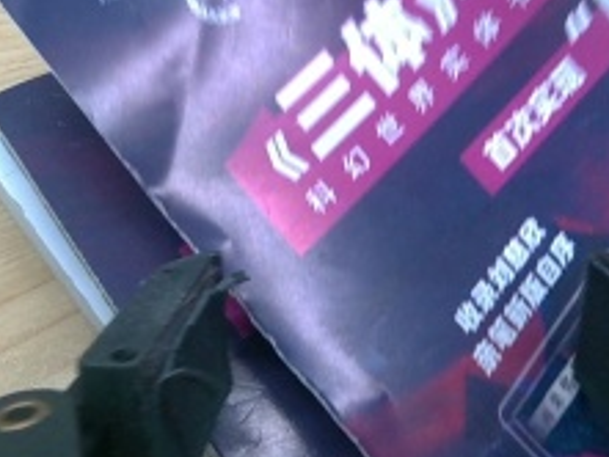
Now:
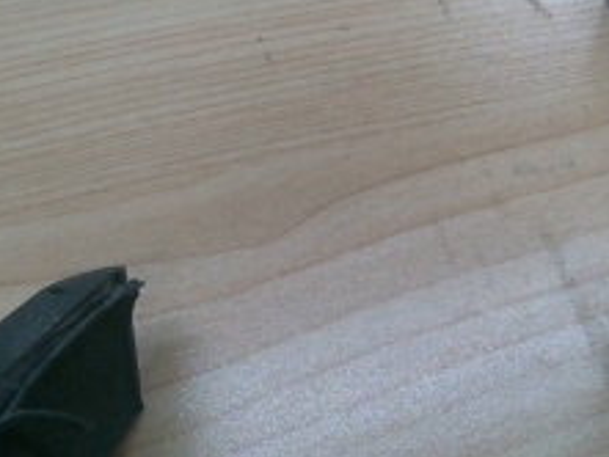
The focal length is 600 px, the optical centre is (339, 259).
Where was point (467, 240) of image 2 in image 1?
out of view
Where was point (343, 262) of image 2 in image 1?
out of view
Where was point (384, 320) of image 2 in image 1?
out of view
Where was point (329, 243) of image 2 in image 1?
out of view
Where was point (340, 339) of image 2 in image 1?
out of view
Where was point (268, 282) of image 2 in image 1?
out of view
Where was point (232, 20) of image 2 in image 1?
out of view
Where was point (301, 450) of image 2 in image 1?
out of view
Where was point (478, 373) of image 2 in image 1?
out of view
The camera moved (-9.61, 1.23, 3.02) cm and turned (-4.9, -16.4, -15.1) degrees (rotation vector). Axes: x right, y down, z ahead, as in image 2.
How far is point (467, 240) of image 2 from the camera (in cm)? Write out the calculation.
In image 1: out of view, so can't triangulate
Estimated depth ≈ 11.2 cm
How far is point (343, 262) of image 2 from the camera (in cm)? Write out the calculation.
In image 1: out of view, so can't triangulate
Estimated depth ≈ 11.0 cm
